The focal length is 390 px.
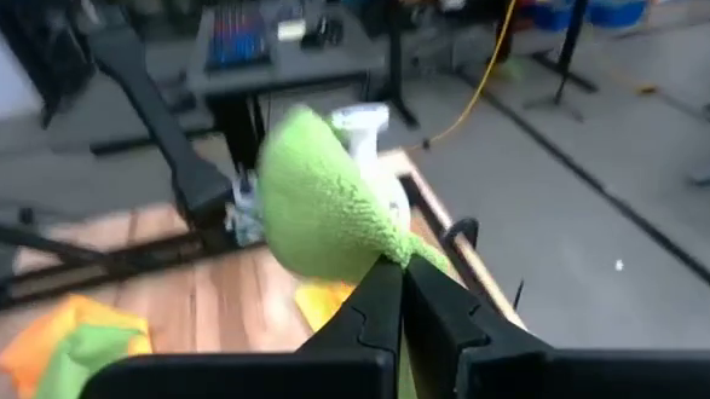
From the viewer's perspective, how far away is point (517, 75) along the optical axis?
312.4 centimetres

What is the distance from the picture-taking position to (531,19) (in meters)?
3.73

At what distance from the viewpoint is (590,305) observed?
1520 mm

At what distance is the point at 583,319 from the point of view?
1475 millimetres

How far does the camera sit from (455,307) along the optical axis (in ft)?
0.24

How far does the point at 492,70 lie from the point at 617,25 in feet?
4.98

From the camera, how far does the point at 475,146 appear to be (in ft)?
7.96

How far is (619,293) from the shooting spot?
1555mm

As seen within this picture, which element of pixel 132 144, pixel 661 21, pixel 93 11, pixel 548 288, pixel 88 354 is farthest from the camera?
pixel 661 21

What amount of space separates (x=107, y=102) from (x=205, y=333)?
2.631 feet

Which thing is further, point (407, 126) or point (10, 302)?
point (407, 126)

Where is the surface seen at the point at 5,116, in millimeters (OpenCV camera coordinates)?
(-2587, -613, 2986)

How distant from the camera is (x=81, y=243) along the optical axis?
0.75 m

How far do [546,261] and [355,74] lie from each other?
4.171 feet

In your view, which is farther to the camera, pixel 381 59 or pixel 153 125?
pixel 381 59

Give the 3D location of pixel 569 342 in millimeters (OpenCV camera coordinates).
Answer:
(787, 527, 1409)

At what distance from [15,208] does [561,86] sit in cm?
359.1

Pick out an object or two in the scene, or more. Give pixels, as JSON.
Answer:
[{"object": "green towel", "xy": [373, 258]}]
